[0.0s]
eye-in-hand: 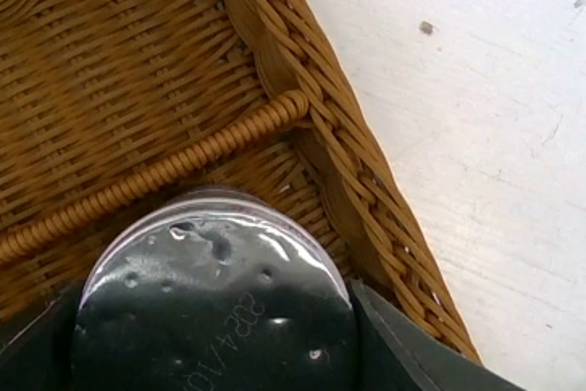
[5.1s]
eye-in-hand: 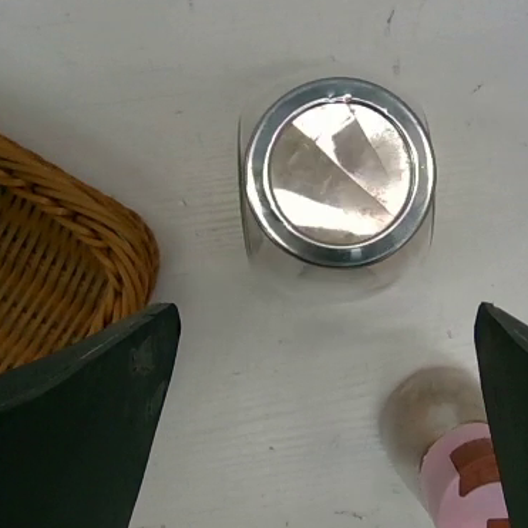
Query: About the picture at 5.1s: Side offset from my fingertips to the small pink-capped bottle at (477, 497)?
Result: Best guess: 53 mm to the right.
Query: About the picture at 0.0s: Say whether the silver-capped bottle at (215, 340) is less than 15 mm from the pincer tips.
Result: No.
